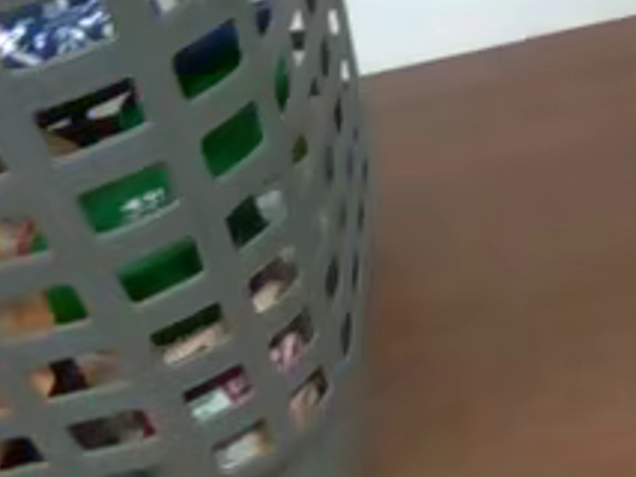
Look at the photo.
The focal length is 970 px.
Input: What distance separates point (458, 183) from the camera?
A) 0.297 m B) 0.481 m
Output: B)
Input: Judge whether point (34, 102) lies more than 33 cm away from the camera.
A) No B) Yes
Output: A)
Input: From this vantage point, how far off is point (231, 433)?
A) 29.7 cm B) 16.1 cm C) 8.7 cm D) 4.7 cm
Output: A)
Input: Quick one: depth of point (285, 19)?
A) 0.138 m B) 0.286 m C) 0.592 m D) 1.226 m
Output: B)
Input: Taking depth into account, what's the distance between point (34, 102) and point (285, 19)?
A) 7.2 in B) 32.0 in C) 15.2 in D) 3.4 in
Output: D)
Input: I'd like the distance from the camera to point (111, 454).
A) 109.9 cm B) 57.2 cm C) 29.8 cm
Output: C)
